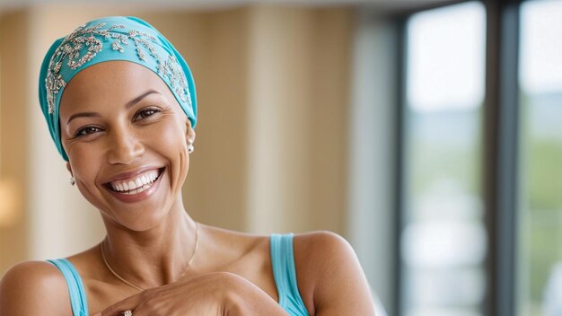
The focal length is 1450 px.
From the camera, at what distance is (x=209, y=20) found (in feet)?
35.3

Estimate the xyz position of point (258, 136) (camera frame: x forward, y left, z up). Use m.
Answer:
(10.09, 0.16, 0.15)

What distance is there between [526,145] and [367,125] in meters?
1.70

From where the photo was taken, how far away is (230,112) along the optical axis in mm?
10328

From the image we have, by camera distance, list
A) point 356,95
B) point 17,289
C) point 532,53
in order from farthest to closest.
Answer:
point 356,95, point 532,53, point 17,289

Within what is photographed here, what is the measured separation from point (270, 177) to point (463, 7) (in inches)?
78.1

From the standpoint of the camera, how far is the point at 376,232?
10.0 meters

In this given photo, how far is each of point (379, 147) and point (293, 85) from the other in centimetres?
75

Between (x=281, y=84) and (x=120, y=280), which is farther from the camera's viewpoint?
(x=281, y=84)

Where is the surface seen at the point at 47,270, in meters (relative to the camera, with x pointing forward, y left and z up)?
(2.24, 0.36, -0.17)

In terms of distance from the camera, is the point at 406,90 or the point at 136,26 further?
the point at 406,90

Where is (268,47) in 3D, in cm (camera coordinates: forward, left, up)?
(1009, 8, 77)

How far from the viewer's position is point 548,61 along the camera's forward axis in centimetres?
806

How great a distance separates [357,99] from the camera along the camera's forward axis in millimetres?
9766

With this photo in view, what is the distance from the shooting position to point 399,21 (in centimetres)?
997

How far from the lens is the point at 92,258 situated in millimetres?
2363

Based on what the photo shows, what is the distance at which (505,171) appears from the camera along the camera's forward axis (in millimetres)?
8501

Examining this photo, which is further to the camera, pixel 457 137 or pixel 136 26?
pixel 457 137

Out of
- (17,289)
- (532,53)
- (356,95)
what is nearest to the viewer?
(17,289)

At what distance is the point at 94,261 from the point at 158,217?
0.26m

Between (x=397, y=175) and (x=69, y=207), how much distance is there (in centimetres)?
248

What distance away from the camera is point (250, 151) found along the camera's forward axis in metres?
10.1

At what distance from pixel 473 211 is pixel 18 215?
3607 millimetres
